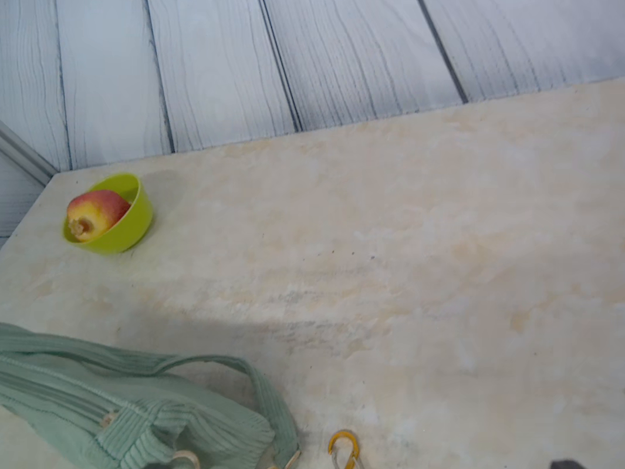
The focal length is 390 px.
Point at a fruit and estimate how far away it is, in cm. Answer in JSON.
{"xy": [97, 209], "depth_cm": 44.9}
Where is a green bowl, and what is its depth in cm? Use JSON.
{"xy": [125, 233], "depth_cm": 46.3}
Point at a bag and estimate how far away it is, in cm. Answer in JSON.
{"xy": [121, 415], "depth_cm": 22.4}
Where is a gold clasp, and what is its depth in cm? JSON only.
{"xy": [344, 434], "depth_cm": 30.4}
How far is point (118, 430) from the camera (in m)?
0.213
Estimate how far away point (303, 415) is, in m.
0.323
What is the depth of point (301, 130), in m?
0.560
